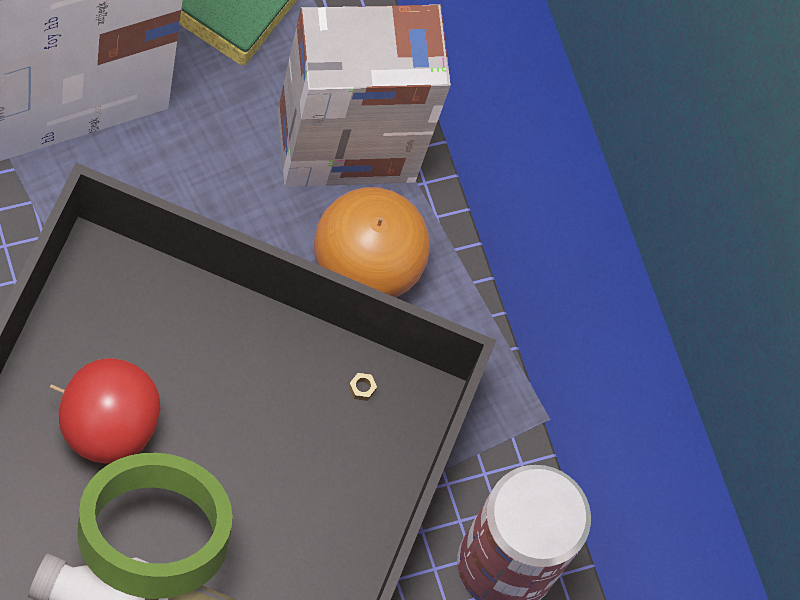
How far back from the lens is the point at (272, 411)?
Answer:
1.69 m.
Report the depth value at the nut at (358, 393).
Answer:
1.70 m.
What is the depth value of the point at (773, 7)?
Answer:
2.02 m.
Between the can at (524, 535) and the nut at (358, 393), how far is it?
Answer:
0.19 m.
